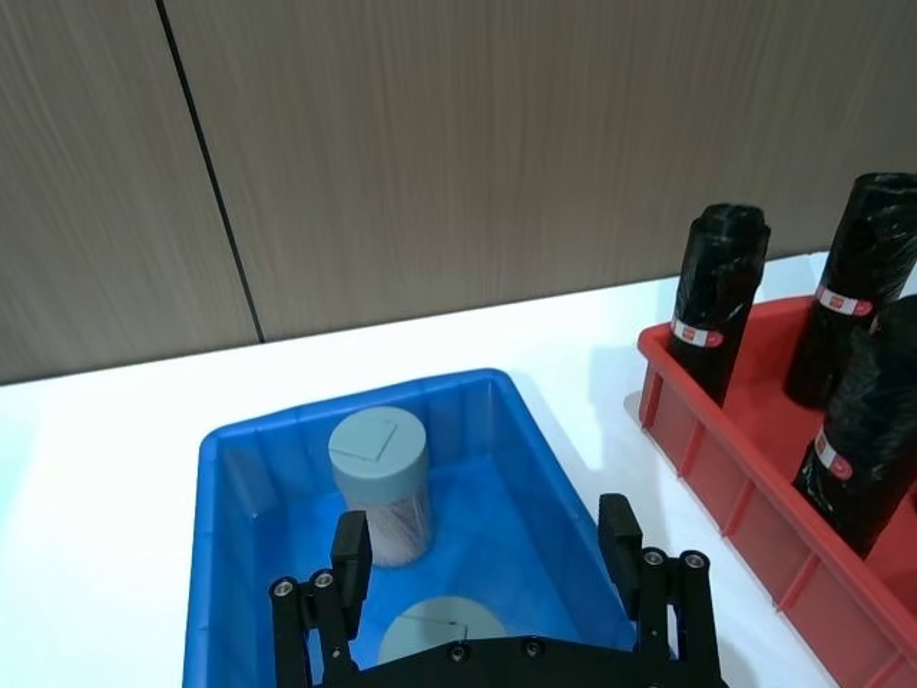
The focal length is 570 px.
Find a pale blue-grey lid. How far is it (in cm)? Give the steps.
Position in the image: (377, 447)
Opposite edges: (370, 409), (389, 502)
Size in pixels = sqrt((389 - 370)^2 + (502 - 409)^2) = 95 px
Real size ≈ 4.9 cm
Depth = focal length * real size / size in pixels = 570 * 4.9 / 95 = 29.4 cm
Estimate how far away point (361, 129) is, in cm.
41.9
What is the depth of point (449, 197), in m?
0.467
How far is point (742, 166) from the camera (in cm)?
52.2
